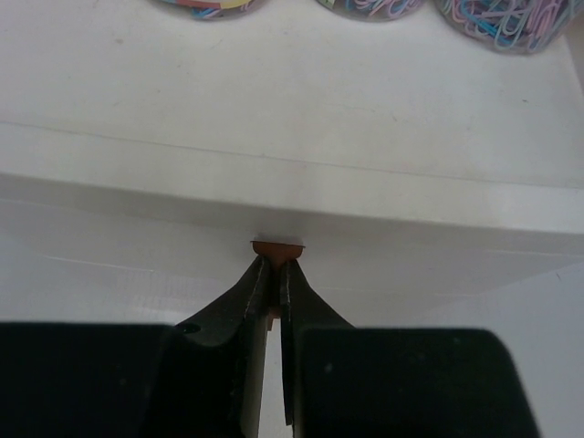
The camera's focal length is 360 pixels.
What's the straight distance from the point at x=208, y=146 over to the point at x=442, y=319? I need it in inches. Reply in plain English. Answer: distance from the point at x=208, y=146 to the point at x=442, y=319 is roughly 12 inches
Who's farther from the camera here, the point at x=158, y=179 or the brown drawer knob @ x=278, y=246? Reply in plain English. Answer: Depth comparison of the point at x=158, y=179 and the brown drawer knob @ x=278, y=246: the farther is the brown drawer knob @ x=278, y=246.
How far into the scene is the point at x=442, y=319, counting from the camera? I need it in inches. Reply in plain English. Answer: The camera sees the point at x=442, y=319 at a depth of 14 inches.
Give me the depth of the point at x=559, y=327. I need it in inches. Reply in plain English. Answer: The distance between the lens and the point at x=559, y=327 is 14 inches.
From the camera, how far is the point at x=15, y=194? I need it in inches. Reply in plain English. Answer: The z-distance from the camera to the point at x=15, y=194 is 4 inches.
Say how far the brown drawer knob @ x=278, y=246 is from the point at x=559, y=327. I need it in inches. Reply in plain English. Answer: The brown drawer knob @ x=278, y=246 and the point at x=559, y=327 are 15 inches apart.
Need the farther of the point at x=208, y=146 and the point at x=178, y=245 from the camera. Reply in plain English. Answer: Of the point at x=208, y=146 and the point at x=178, y=245, the one with the larger depth is the point at x=178, y=245.
